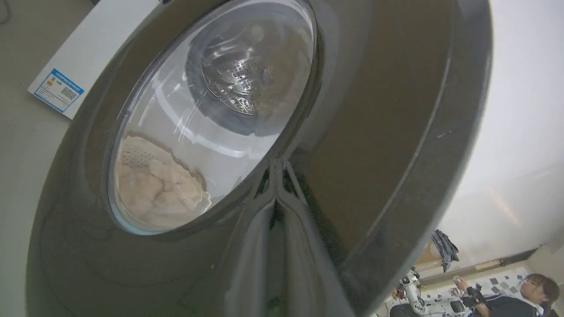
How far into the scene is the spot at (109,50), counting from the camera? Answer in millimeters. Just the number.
444
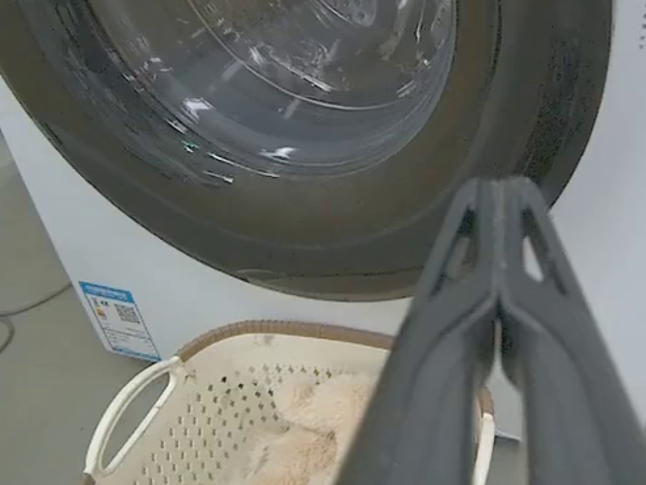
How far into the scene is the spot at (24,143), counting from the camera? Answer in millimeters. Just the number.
671
